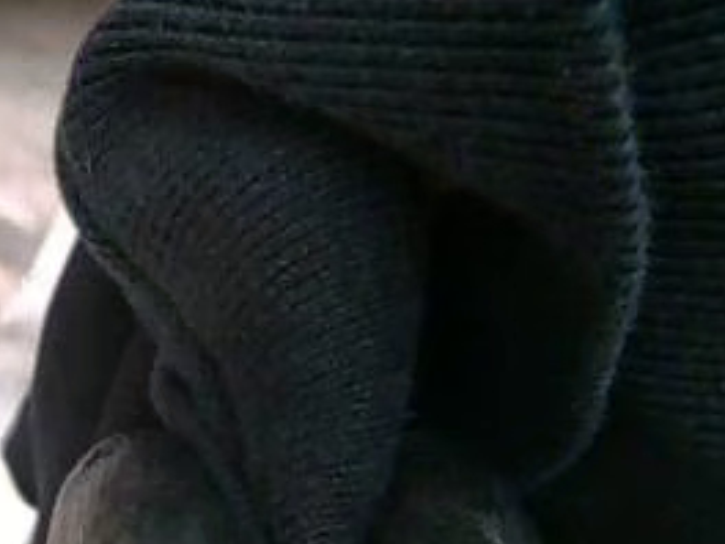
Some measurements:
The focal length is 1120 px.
The spot at (575, 347) has a depth from the camera of 3.0 inches.
The depth at the spot at (144, 86) is 3.0 inches.
The estimated depth of the spot at (122, 237) from the camera is 3.0 inches.
By my estimate, the spot at (704, 270) is 3.1 inches from the camera.
The camera sees the spot at (218, 391) at a depth of 2.9 inches.
